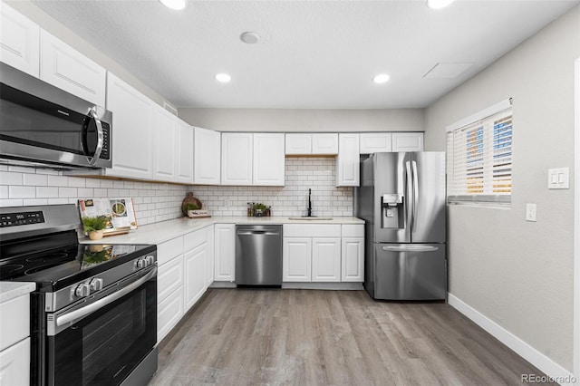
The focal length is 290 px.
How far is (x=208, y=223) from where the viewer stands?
3.46 m

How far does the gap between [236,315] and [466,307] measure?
237 cm

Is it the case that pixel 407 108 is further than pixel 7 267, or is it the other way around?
pixel 407 108

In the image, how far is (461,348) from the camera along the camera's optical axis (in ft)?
7.73

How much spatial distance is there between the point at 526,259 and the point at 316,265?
2157 millimetres

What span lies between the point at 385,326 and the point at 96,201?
2.78 meters

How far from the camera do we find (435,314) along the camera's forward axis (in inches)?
120

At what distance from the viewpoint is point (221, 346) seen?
236 centimetres

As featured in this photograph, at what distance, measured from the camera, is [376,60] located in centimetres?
255

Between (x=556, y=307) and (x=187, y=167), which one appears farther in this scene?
(x=187, y=167)

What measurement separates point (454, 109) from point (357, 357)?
2.76 meters

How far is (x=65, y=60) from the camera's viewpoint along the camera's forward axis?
5.57 feet

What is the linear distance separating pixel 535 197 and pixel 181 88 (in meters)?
3.45

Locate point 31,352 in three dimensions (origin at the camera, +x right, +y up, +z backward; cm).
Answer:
(-101, -63, -113)

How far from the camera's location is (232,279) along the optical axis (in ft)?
12.2

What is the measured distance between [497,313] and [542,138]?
1.51m

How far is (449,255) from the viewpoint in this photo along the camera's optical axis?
3.35m

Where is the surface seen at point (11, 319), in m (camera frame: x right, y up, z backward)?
(-1.01, -0.46, -1.05)

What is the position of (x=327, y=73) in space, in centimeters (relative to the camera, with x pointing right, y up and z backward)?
(37, 117, -284)

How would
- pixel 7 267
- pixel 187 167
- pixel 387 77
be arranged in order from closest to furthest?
pixel 7 267 → pixel 387 77 → pixel 187 167

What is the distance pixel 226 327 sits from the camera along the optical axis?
2699 mm

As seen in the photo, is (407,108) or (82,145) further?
(407,108)

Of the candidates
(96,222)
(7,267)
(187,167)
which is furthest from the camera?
(187,167)
